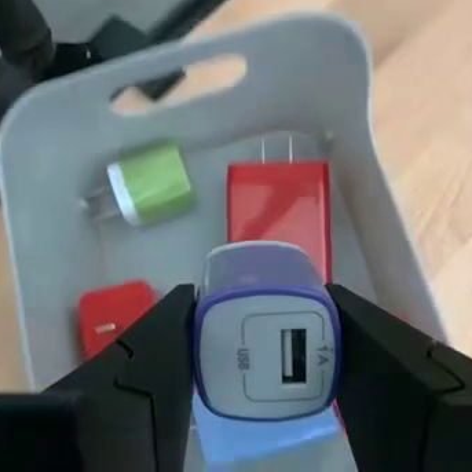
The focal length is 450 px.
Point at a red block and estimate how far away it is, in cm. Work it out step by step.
Location: (275, 201)
Edges: (227, 221), (329, 221)
Span in pixels = 329 - 227 = 102 px
Real span ≈ 4.2 cm
Distance = focal length · real span / span in pixels = 450 · 4.2 / 102 = 18.5 cm
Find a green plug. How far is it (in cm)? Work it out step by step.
Location: (152, 183)
Edges: (116, 199), (185, 173)
Span in pixels = √((185 - 116)² + (199 - 173)²) = 74 px
Real span ≈ 3.5 cm
Distance = focal length · real span / span in pixels = 450 · 3.5 / 74 = 21.3 cm
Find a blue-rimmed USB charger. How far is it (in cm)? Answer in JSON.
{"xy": [264, 343], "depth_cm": 8.4}
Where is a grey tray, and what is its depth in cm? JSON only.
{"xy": [40, 252], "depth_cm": 16.7}
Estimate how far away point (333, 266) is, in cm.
21.5
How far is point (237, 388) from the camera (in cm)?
8.5
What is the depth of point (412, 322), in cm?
18.0
